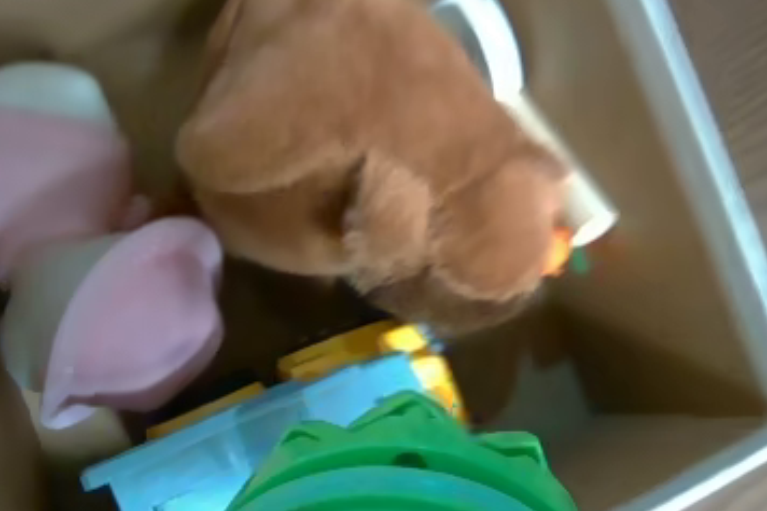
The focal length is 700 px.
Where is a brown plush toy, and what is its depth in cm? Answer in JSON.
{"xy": [371, 175], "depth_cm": 16.5}
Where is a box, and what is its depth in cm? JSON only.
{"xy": [649, 369], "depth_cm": 22.0}
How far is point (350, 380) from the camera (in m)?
0.17
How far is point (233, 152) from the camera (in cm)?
16.0
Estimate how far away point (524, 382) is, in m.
0.26
